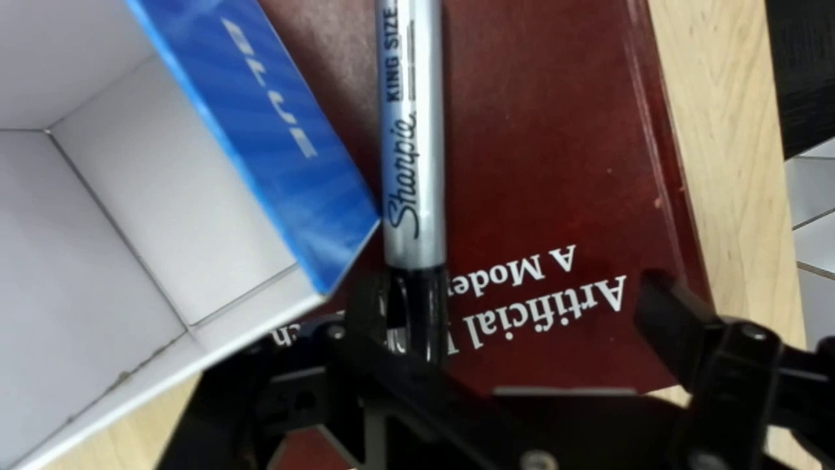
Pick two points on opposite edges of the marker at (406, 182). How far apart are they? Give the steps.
Real size: about 2.1 cm
Endpoints: (382, 183), (445, 182)
Size in pixels = sqrt((445 - 382)^2 + (183 - 182)^2) = 63 px
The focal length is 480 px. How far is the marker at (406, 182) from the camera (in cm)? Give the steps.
Distance = focal length * real size / size in pixels = 480 * 2.1 / 63 = 16.0 cm
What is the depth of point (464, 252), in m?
0.176
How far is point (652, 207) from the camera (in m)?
0.168
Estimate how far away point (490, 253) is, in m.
0.175
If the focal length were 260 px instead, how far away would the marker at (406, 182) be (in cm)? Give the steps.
Distance = focal length * real size / size in pixels = 260 * 2.1 / 63 = 8.7 cm
